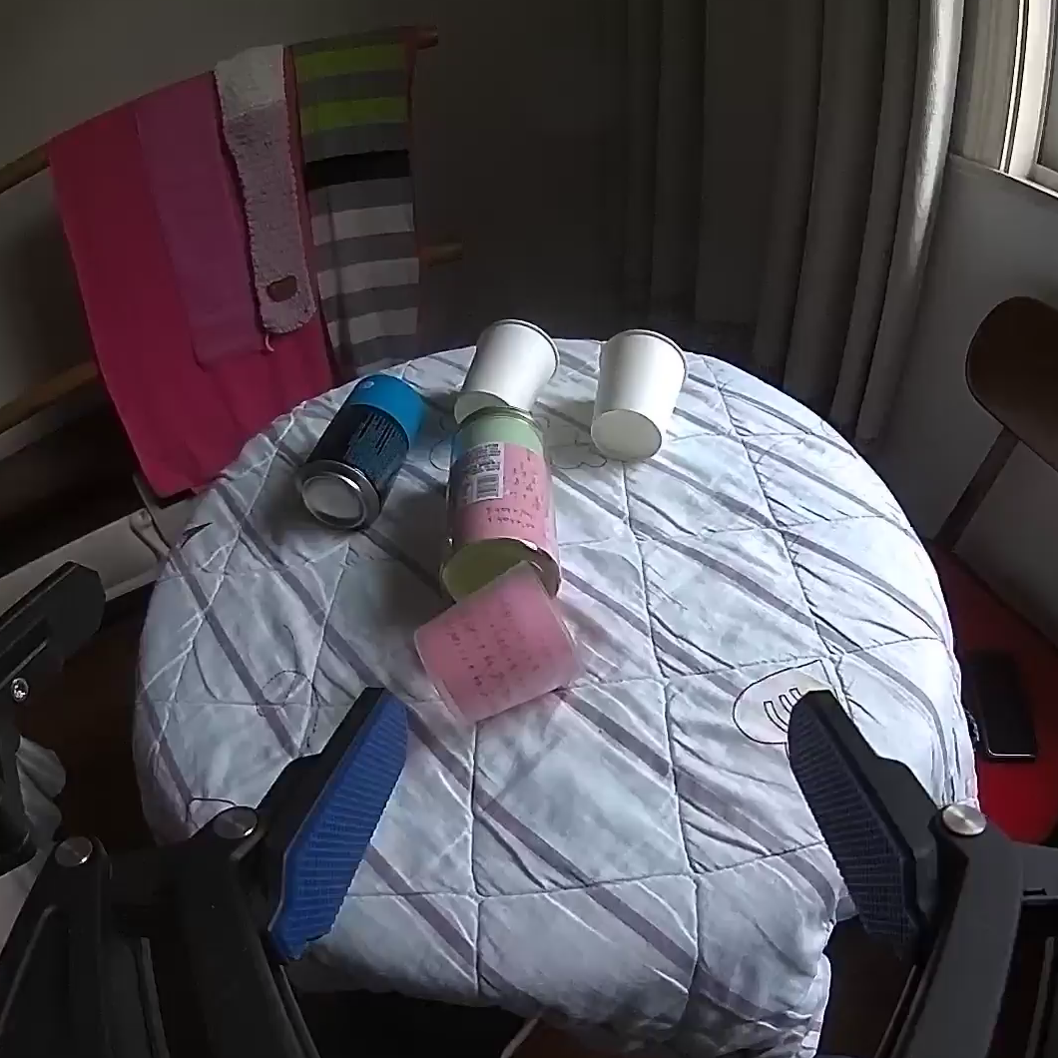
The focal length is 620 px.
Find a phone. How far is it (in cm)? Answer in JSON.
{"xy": [996, 702], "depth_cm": 59.5}
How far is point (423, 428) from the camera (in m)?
0.498
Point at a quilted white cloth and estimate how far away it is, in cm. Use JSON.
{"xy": [608, 859], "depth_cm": 25.0}
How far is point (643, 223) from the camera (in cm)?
122.3
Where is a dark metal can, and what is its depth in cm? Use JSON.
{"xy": [347, 476], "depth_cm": 38.0}
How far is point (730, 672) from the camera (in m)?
0.324
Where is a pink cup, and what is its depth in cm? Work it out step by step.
Location: (503, 648)
Endpoints: (436, 687), (560, 614)
Size in pixels = sqrt((560 - 436)^2 + (687 - 614)^2) = 144 px
Physical size: about 6.7 cm
Distance = focal length * physical size / size in pixels = 620 * 6.7 / 144 = 28.8 cm
